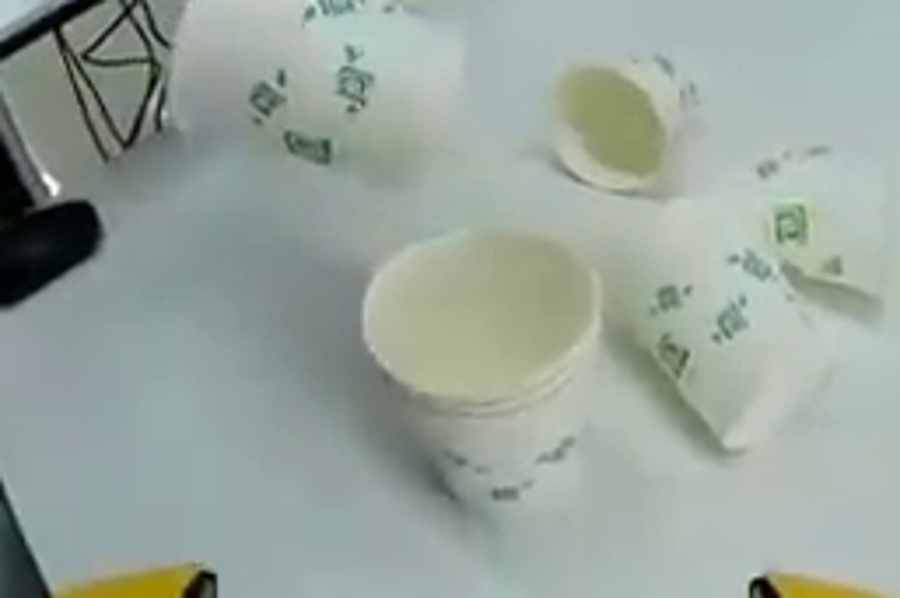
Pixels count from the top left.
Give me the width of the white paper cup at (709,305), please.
~5.9 cm.
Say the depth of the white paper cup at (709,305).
~26.1 cm.
